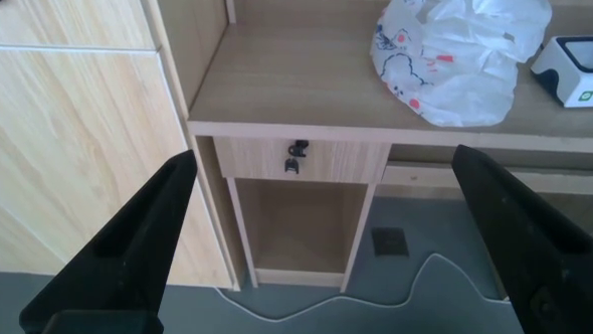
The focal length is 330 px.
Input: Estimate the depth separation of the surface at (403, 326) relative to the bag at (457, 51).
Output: 509 mm
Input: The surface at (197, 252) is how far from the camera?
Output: 753 mm
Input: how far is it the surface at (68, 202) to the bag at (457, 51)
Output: 714 mm
